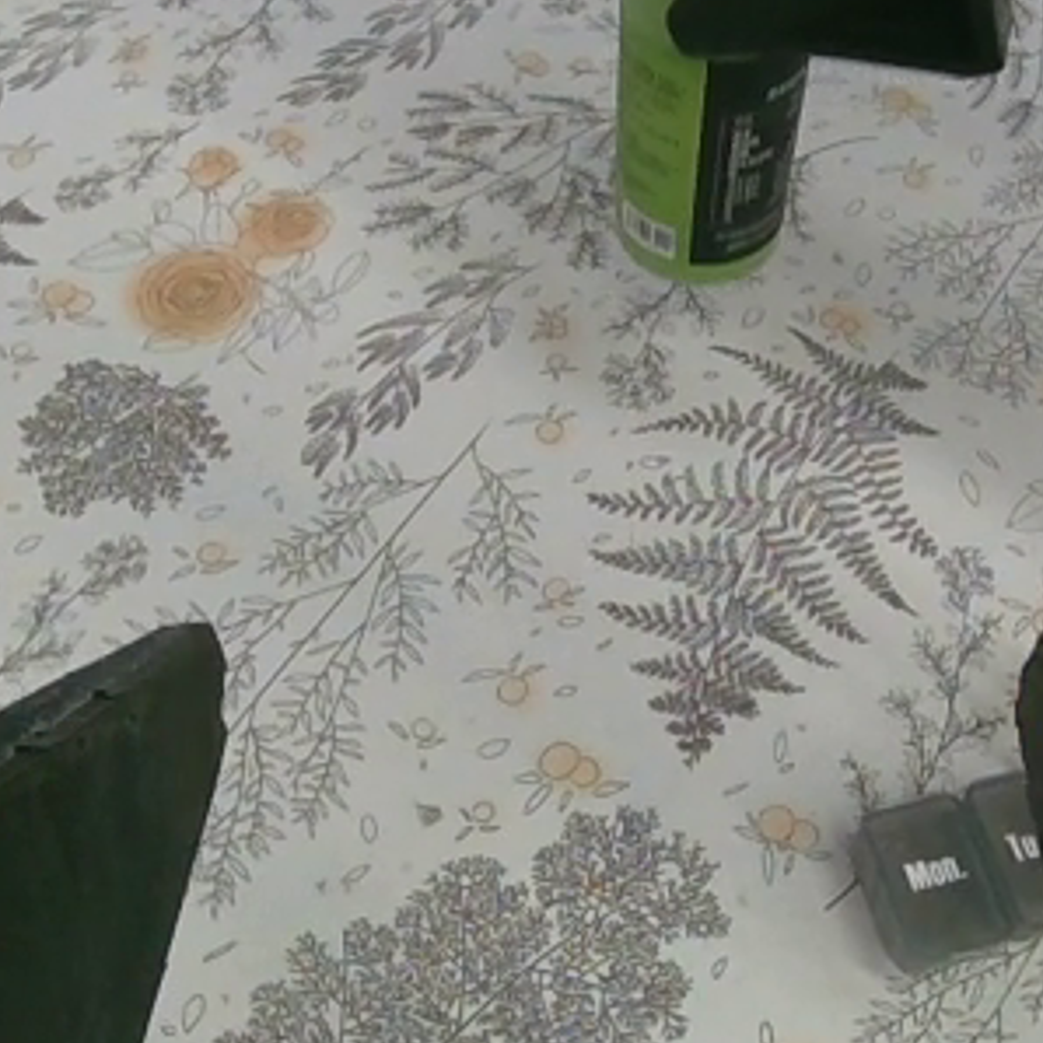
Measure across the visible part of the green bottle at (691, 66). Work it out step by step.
True size ≈ 4.6 cm
Endpoints: (622, 64), (804, 71)
Size in pixels = √((804 - 622)² + (71 - 64)²) = 182 px
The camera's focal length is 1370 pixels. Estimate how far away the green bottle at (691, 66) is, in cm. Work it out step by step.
Depth = focal length · true size / size in pixels = 1370 · 4.6 / 182 = 34.6 cm
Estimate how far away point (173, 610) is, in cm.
38.2
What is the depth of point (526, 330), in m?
0.448
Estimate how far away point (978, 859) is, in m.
0.337
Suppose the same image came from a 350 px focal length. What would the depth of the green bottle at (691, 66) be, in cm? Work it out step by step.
Depth = focal length · true size / size in pixels = 350 · 4.6 / 182 = 8.8 cm
